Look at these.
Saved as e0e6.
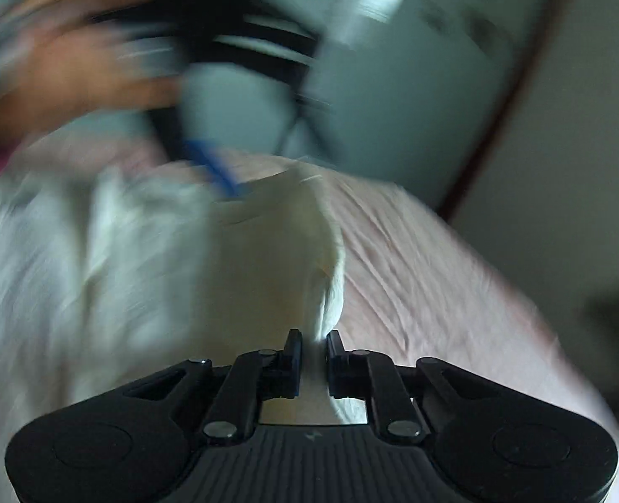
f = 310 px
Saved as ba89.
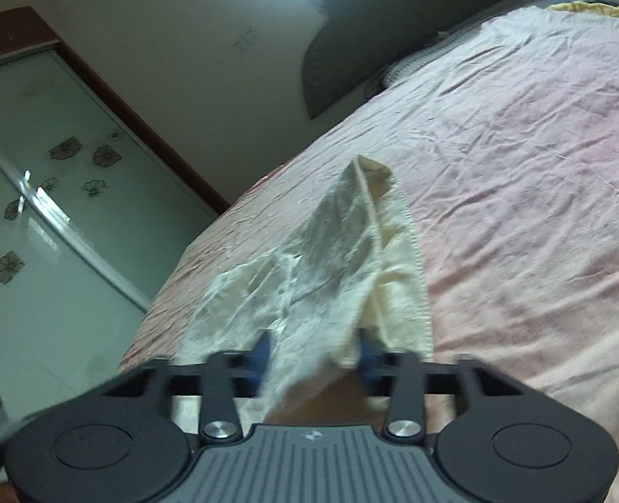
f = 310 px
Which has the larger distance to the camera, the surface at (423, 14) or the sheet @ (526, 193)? the surface at (423, 14)
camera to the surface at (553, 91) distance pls about 0.228 m
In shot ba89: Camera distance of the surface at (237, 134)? about 1.563 m
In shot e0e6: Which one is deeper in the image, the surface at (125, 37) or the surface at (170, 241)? the surface at (170, 241)
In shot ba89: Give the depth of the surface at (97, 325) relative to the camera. about 0.913 m
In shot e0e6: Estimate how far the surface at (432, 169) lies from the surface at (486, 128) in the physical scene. about 0.335 m
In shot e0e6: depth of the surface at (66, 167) about 0.229 m
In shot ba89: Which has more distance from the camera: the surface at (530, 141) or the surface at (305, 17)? the surface at (305, 17)
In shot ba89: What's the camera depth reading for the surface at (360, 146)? about 0.526 m
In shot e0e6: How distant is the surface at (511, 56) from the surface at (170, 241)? about 1.403 m
